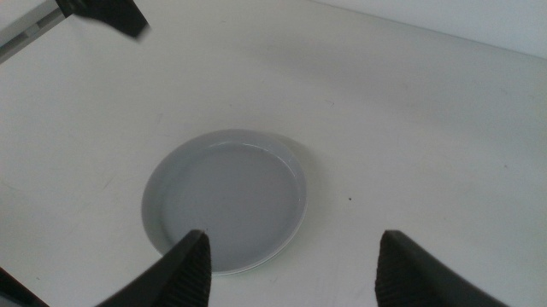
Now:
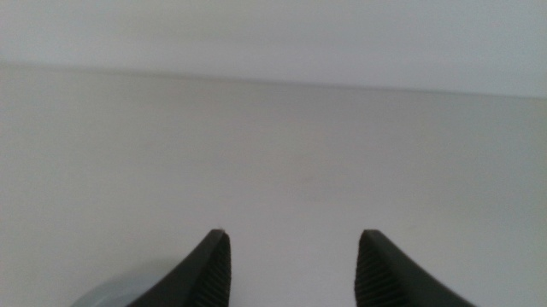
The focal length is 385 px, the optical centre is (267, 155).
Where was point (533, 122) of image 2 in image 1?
out of view
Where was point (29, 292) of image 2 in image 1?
[152, 123]
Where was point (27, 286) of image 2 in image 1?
[151, 118]
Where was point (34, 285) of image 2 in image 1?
[157, 119]
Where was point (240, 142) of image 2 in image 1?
[358, 54]
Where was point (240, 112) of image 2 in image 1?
[364, 29]
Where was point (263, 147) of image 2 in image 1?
[379, 63]
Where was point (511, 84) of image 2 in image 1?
out of view
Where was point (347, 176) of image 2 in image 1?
[457, 105]
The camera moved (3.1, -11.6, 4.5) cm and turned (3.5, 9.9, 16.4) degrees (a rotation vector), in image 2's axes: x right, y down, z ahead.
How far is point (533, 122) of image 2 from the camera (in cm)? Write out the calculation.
Same point in image 1: out of view, so can't triangulate
Estimated depth ≈ 50.6 cm
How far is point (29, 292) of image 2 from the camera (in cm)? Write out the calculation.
Same point in image 1: (152, 123)
Lens distortion: small
Corrected for the turn = (152, 123) rotated by (-3.5, -9.9, -16.4) degrees = (74, 191)
Shift in y = 191 - 292 = -101 px
Pixels from centre = 191 - 155 = 36 px
Depth = (focal length * move down - pixels from centre * move ahead) / shift = (385 * (-11.6) - 36 * 4.5) / (-101) = (-4466 - 162) / (-101) = -4628 / (-101) = 45.8 cm
